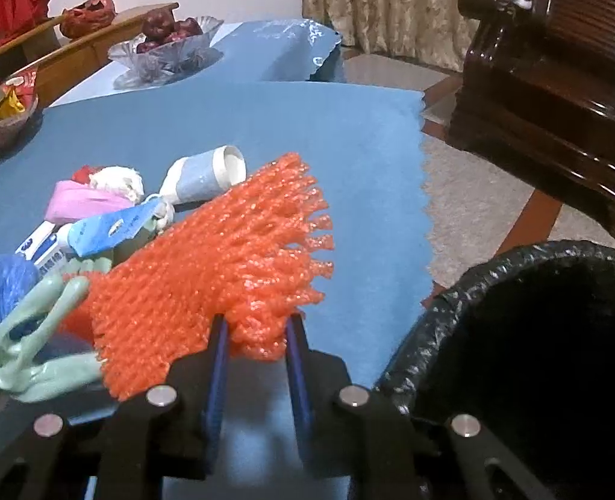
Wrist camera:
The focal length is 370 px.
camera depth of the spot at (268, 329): 11.4 cm
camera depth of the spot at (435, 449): 6.9 cm
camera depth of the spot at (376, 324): 27.1 cm
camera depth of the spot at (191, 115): 51.9 cm
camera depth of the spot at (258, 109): 50.2 cm
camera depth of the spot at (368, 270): 30.7 cm
